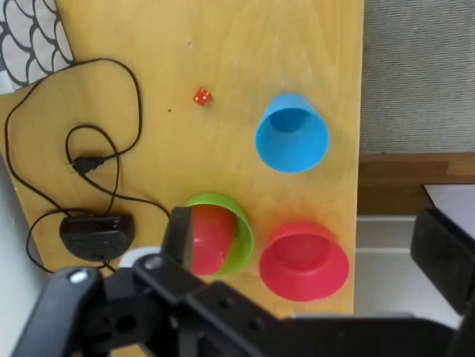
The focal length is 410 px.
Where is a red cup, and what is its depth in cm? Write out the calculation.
Pixel: (303, 259)
Edges: (268, 287), (334, 241)
Span in the image = √((334 - 268)² + (287 - 241)²) = 80 px
Real span ≈ 11.3 cm
Depth = focal length · real span / span in the image = 410 · 11.3 / 80 = 57.9 cm
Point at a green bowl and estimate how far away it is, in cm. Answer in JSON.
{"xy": [241, 248], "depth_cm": 57.9}
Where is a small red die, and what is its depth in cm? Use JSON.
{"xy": [201, 97], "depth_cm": 49.4}
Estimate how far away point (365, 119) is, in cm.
124.4
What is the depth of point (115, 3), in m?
0.46
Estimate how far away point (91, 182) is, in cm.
57.3
